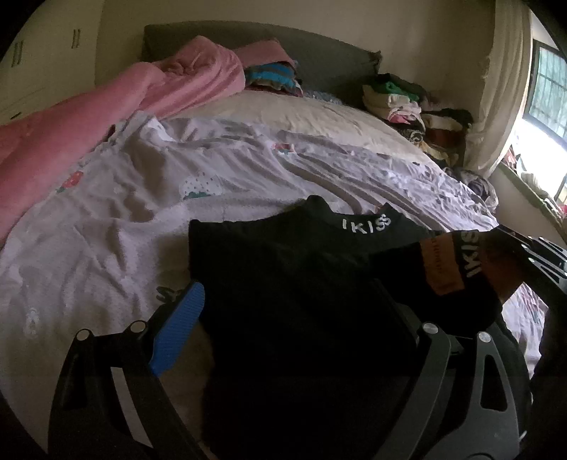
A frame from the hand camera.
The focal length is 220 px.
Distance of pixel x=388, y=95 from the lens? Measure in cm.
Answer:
126.8 cm.
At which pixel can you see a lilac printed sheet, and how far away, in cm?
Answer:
x=106, y=229, 17.4 cm
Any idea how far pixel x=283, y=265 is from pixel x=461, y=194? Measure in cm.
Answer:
72.9 cm.
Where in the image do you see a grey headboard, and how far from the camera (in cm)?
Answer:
x=337, y=52, 141.3 cm
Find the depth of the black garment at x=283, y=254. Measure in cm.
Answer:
18.9 cm.
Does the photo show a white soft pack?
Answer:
No.
